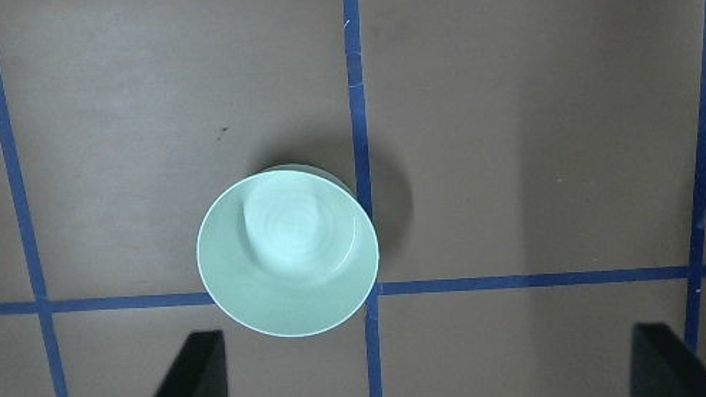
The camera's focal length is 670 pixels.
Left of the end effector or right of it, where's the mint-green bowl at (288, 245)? left
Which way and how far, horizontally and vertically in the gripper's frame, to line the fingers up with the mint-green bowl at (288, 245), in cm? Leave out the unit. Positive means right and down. (-7.5, 8.0)
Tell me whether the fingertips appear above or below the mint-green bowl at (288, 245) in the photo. below
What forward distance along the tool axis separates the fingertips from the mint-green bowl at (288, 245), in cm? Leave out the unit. 31.0
